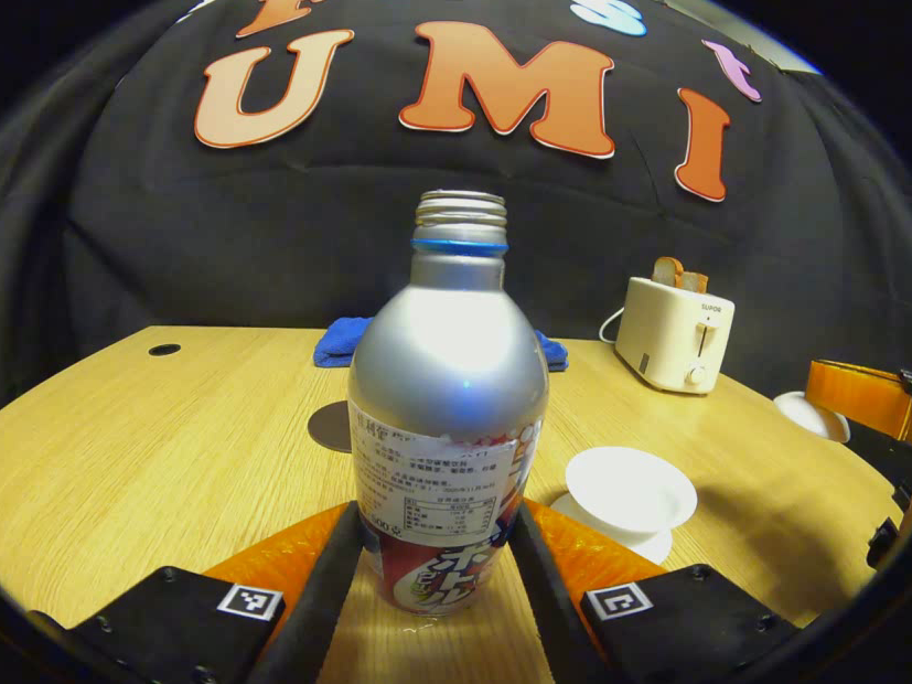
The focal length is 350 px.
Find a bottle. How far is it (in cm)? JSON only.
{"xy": [450, 389], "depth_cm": 8.1}
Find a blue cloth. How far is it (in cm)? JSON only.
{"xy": [336, 343], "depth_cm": 41.2}
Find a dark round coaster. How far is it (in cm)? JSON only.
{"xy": [326, 426], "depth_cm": 27.8}
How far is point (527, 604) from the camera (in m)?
0.130
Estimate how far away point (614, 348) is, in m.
0.562
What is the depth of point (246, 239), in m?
0.447
